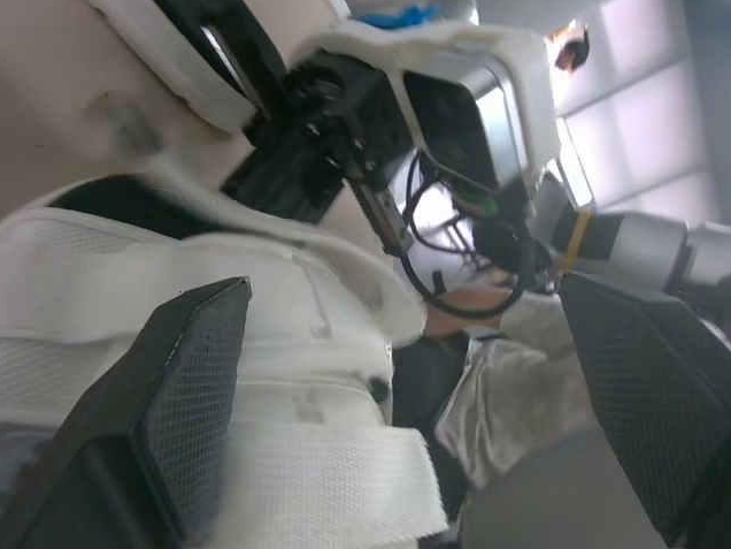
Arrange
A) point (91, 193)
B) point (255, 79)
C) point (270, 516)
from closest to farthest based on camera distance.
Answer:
point (270, 516) → point (91, 193) → point (255, 79)

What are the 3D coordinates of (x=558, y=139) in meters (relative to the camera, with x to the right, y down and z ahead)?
(0.062, -0.044, 0.147)

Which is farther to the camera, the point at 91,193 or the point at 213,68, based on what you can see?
the point at 213,68

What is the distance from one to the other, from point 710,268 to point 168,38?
336 millimetres

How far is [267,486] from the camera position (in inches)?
3.21

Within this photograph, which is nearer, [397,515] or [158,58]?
[397,515]

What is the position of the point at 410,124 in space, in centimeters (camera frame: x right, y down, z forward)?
(1.7, -5.5, 16.9)

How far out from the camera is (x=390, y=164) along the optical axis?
0.170m

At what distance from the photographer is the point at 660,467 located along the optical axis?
0.069m

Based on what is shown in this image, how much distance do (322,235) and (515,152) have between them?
67 mm

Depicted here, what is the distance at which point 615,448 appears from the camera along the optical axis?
0.082 metres

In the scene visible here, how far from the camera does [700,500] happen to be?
0.201ft

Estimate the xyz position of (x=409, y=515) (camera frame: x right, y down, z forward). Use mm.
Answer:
(10, 53, 100)

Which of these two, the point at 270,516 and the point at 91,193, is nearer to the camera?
the point at 270,516

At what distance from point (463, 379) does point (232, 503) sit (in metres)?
1.027

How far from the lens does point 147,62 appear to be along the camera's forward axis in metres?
0.199

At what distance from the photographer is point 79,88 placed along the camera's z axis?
0.556 feet

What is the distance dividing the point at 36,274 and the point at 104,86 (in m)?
0.113

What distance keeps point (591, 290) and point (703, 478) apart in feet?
0.127

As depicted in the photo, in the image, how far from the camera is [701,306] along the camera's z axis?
0.977 feet

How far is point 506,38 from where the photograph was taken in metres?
0.127

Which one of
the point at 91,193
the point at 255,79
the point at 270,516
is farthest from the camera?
the point at 255,79

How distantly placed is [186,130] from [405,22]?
10.7 centimetres
